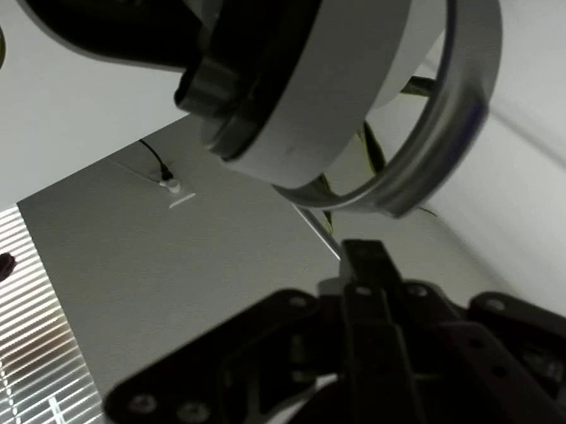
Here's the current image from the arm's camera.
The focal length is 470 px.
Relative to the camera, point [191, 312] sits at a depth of 1.00 meters.
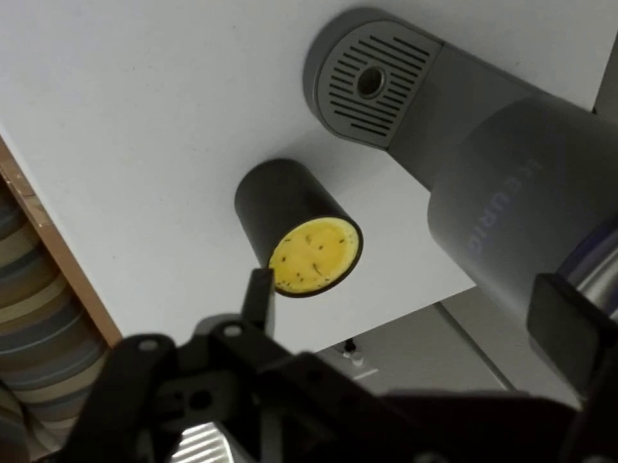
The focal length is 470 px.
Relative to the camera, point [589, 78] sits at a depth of 0.55 meters.
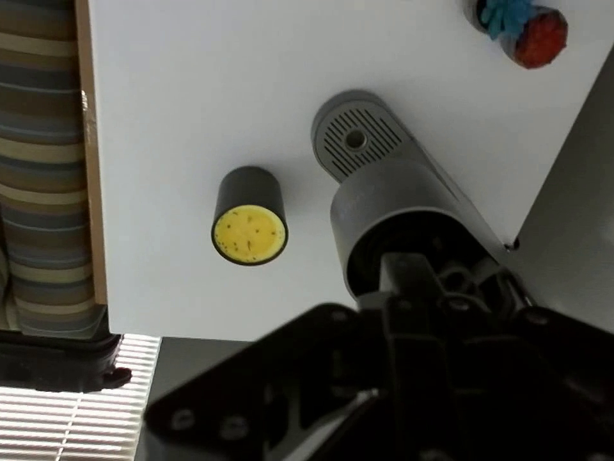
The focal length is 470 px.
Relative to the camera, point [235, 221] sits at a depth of 0.55 meters.
